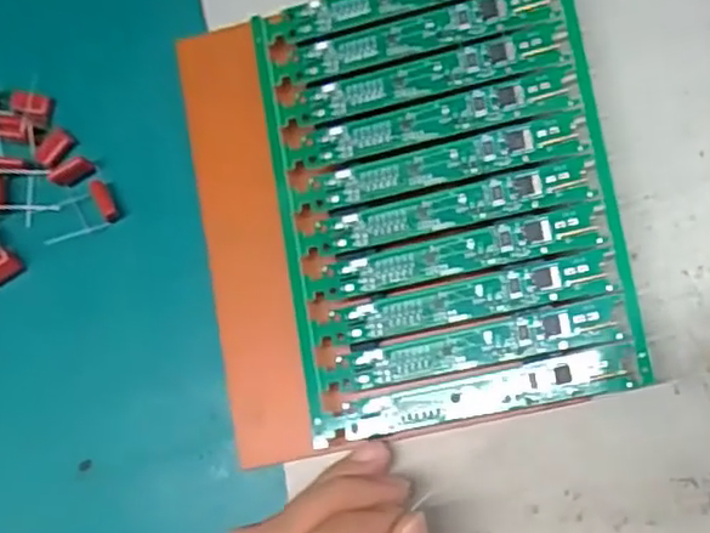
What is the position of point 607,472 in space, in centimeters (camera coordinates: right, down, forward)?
(8.8, 7.2, 24.7)

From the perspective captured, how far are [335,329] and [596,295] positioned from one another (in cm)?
9.5

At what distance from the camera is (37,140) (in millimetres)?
341

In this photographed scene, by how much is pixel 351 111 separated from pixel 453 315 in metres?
0.086

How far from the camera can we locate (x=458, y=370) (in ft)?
0.853

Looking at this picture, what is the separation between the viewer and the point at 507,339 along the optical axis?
0.255 metres

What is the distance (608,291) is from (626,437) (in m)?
0.052

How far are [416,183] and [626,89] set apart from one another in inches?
3.32

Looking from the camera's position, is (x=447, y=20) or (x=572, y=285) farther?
(x=447, y=20)

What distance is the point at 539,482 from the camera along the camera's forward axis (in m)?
0.254

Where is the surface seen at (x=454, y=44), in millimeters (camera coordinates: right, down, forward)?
(38, -81, 281)

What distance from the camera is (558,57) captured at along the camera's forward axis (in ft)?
0.869

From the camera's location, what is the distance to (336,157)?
0.953ft

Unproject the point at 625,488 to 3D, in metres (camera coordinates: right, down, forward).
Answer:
(0.094, 0.077, 0.244)

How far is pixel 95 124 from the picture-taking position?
1.119 ft

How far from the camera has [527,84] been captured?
26.8 cm

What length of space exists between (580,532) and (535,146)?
0.449 feet

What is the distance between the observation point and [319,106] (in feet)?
0.971

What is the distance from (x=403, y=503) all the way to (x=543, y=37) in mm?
170

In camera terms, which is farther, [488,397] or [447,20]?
[447,20]
